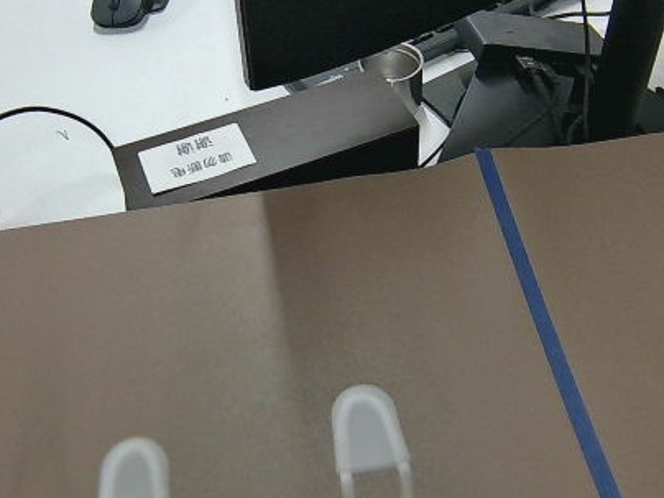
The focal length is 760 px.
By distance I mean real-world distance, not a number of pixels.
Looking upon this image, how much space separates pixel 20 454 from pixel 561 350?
0.295 metres

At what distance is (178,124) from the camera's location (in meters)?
0.721

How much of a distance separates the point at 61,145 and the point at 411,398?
458 millimetres

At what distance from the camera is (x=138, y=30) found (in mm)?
820

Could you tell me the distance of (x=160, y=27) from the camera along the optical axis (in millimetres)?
824

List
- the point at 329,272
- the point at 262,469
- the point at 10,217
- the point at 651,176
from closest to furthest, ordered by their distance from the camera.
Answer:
1. the point at 262,469
2. the point at 329,272
3. the point at 651,176
4. the point at 10,217

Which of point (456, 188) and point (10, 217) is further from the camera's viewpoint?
point (10, 217)

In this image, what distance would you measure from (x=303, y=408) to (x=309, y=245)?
112mm

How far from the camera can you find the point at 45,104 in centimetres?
75.2

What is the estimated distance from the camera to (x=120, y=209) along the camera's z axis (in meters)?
0.656

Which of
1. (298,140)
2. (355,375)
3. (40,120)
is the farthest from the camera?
(40,120)

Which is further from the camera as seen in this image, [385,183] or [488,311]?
[385,183]

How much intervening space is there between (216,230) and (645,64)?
0.332 m

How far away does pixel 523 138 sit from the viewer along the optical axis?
62.1 centimetres

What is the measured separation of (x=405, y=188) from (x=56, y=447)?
0.262 metres

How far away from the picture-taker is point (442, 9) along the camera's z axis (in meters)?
0.521

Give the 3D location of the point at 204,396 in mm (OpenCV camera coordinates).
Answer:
(-70, 81, 419)

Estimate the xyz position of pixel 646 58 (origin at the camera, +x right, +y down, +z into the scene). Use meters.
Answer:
(0.229, -0.139, 0.545)

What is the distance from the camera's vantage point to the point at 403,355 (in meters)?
0.427

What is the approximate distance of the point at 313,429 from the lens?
40.3 cm

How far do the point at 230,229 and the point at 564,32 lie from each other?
0.389 metres

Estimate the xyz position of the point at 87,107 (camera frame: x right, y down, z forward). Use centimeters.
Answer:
(-24.0, -13.9, 74.4)

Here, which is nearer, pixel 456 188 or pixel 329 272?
pixel 329 272
